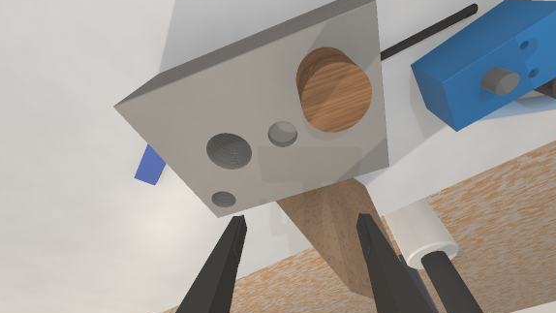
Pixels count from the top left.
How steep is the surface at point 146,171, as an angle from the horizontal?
0 degrees
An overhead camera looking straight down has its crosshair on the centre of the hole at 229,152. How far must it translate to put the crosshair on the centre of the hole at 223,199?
5 cm
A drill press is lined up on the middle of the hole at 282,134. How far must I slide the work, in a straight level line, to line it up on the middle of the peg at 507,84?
15 cm
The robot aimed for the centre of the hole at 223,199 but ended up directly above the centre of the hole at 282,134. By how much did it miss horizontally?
8 cm
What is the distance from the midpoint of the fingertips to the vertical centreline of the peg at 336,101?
6 cm
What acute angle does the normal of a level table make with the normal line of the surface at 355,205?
90 degrees
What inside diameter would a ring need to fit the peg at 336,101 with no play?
3 cm
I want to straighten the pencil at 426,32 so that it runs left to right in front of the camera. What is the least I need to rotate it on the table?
29 degrees
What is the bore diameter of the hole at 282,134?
2 cm
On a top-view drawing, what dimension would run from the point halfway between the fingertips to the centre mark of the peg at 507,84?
15 cm
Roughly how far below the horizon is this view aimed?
55 degrees
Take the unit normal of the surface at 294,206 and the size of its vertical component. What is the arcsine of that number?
0 degrees
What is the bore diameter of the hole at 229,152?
3 cm
